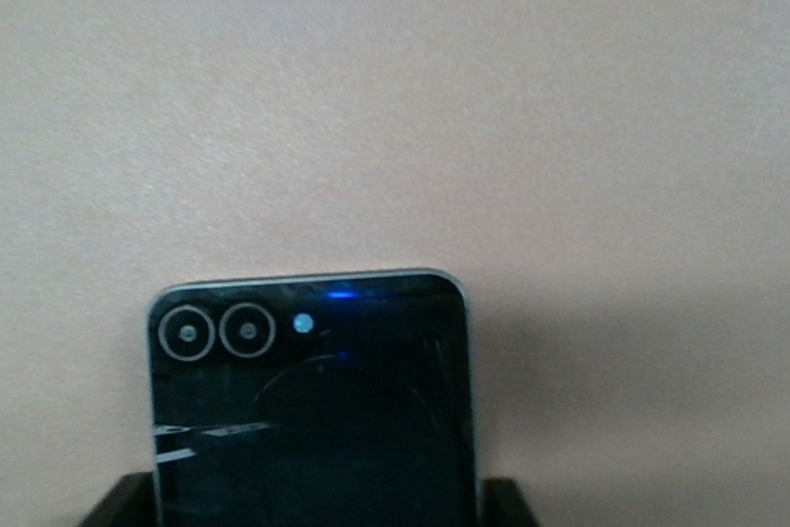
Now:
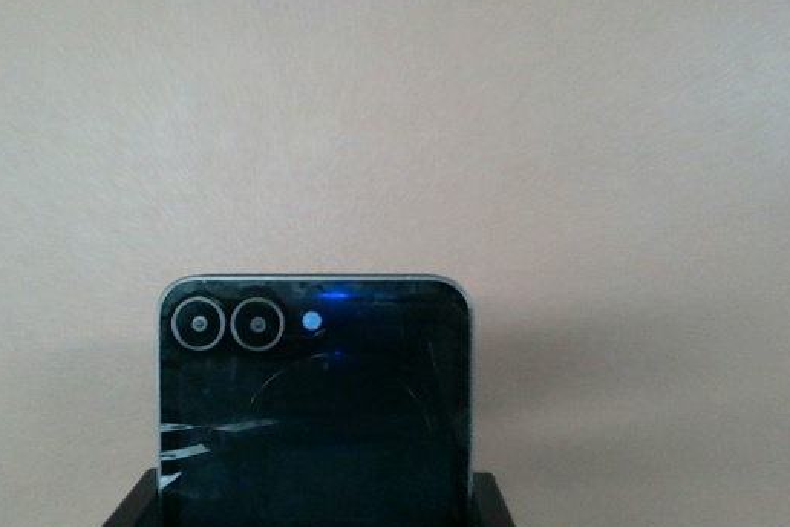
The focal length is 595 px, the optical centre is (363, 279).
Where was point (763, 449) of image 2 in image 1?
out of view
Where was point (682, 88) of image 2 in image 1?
out of view
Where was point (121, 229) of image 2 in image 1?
[27, 158]
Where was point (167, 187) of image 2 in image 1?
[94, 94]
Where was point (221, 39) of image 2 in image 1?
out of view
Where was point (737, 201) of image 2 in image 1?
out of view
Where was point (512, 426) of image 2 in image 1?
[623, 461]
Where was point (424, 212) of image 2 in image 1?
[486, 127]
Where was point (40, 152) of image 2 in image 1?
out of view
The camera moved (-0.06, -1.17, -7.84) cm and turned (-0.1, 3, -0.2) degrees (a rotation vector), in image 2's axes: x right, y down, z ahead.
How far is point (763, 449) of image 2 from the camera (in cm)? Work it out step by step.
In image 1: out of view, so can't triangulate
Estimated depth ≈ 23.0 cm
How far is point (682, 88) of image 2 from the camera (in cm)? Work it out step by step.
In image 1: out of view, so can't triangulate
Estimated depth ≈ 22.5 cm
